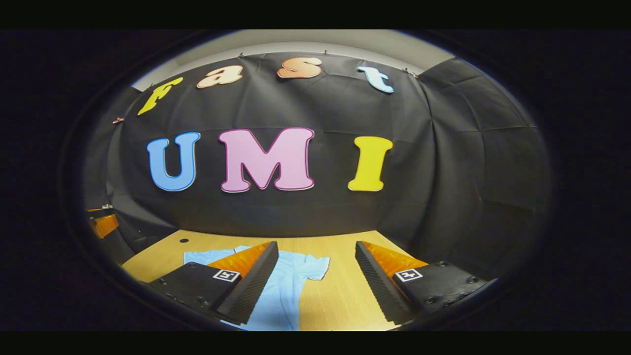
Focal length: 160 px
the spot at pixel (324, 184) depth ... 776 millimetres
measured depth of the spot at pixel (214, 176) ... 620 millimetres
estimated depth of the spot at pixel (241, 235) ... 710 millimetres
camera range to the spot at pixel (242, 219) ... 692 millimetres
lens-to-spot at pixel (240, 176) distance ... 656 millimetres
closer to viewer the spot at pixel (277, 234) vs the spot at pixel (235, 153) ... The spot at pixel (235, 153)
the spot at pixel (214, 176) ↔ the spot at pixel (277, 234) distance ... 452 millimetres
